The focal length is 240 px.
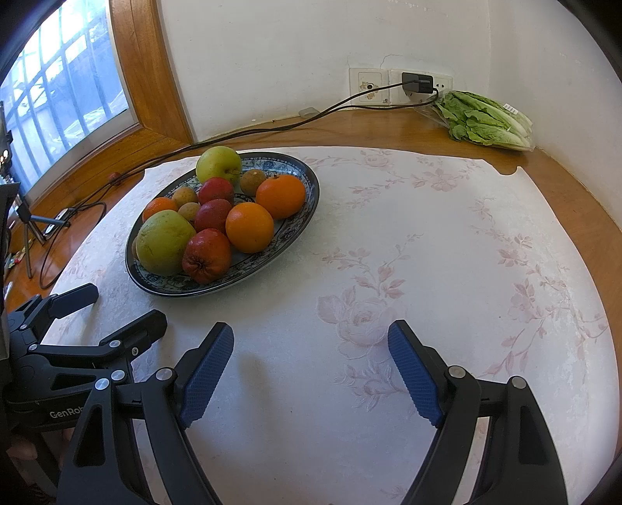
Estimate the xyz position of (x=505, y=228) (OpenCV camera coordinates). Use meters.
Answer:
(0.168, -0.028, 0.160)

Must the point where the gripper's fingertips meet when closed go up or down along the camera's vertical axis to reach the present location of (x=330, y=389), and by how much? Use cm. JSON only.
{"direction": "down", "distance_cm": 2.8}

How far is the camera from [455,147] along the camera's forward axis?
287mm

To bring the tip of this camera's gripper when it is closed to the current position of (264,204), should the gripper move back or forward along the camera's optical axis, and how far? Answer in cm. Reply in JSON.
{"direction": "forward", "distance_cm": 3.6}

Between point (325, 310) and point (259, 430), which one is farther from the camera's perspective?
point (325, 310)

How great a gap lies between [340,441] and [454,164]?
0.961ft

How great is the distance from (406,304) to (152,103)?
0.513 metres

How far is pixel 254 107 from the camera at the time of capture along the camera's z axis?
39.1 centimetres

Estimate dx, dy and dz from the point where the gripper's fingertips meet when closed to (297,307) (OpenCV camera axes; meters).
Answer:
(-0.011, -0.009, 0.012)

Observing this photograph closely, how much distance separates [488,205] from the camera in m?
0.181

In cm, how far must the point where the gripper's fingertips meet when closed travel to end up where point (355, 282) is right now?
3.9

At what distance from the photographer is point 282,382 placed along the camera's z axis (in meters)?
0.112

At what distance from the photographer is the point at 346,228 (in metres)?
0.181

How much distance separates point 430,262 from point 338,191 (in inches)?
4.20

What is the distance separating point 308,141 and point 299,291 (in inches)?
10.31

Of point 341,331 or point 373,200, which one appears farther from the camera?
point 373,200

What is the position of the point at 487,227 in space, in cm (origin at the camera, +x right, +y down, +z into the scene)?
(14.7, -2.9, 16.3)

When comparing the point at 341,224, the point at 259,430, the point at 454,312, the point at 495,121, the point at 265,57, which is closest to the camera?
the point at 259,430

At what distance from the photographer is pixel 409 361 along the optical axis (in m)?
0.087

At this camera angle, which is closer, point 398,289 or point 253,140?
point 398,289

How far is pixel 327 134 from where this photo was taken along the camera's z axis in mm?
336

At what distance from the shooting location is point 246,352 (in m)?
0.124

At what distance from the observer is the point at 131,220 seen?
0.233 meters

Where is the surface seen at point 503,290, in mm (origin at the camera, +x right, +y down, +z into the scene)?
(129, 20, 125)

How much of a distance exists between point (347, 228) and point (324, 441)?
0.144 meters

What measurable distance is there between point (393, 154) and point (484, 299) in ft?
0.660

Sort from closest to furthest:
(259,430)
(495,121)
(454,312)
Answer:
(259,430) < (454,312) < (495,121)
